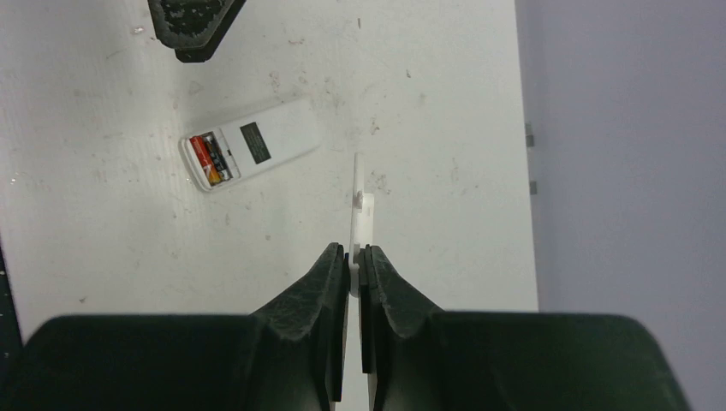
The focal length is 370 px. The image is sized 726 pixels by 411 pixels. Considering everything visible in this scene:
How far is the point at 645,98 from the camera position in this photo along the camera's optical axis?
55.2cm

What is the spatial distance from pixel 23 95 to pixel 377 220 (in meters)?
0.341

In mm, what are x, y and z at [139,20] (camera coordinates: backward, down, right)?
(-305, -154, -183)

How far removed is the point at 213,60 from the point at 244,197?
0.130 meters

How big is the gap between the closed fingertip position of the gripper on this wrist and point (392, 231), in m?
0.329

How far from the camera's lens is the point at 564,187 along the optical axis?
0.672 m

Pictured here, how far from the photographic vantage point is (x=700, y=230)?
0.521 m

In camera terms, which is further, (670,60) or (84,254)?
(670,60)

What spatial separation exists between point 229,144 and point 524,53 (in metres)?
0.579

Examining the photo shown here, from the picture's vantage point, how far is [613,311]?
2.067ft

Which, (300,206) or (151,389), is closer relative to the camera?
(151,389)

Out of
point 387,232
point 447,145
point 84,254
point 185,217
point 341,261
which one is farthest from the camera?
point 447,145

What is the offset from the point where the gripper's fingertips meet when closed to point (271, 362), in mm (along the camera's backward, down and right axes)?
(105, 1, -8)

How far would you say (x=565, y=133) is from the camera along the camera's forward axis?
657 mm

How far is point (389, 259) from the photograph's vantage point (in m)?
0.473

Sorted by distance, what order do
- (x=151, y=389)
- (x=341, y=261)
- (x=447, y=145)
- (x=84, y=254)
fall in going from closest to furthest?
(x=151, y=389) → (x=341, y=261) → (x=84, y=254) → (x=447, y=145)

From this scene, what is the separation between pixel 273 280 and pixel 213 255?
0.218 feet

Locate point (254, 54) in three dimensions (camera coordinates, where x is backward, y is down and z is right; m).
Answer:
(-0.364, -0.148, -0.104)

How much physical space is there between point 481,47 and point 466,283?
14.69 inches

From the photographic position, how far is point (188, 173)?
1.079 feet

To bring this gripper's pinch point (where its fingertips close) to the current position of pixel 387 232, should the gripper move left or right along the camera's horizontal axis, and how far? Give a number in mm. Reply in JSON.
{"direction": "right", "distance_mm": 37}

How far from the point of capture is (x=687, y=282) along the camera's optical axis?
1.775 ft

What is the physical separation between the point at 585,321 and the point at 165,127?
349 mm

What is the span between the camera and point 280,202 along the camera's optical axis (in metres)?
0.382

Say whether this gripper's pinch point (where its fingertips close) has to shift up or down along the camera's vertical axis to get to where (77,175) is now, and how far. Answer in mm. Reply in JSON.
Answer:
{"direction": "up", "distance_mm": 41}

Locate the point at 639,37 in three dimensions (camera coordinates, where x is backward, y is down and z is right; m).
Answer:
(-0.548, -0.251, 0.417)

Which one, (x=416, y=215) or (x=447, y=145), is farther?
(x=447, y=145)
